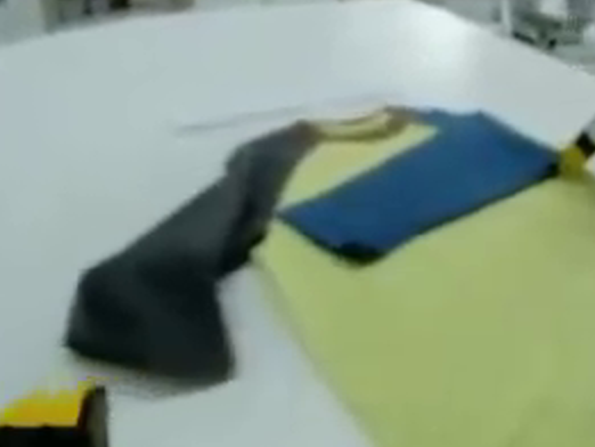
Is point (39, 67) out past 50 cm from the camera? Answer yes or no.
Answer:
yes
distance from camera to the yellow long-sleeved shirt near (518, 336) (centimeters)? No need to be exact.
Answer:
29 cm
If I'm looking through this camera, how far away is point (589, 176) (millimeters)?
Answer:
453 mm
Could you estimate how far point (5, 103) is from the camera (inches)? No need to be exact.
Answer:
24 in
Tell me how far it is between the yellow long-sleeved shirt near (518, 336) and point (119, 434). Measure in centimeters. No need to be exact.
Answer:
25 cm
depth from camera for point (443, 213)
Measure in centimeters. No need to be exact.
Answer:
39 cm
